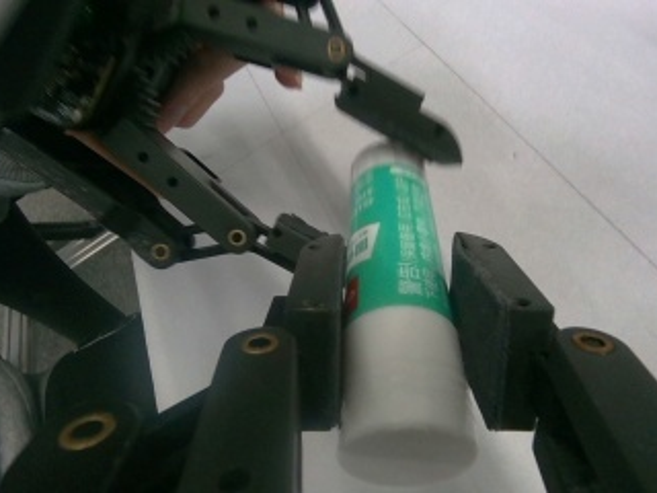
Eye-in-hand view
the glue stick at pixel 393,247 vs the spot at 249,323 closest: The glue stick at pixel 393,247.
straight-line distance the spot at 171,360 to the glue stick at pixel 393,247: 15.6 cm.
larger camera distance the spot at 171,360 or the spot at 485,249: The spot at 171,360.
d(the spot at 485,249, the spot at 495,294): 1.9 cm.
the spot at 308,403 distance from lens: 7.3 cm.
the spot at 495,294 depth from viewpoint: 7.4 cm.
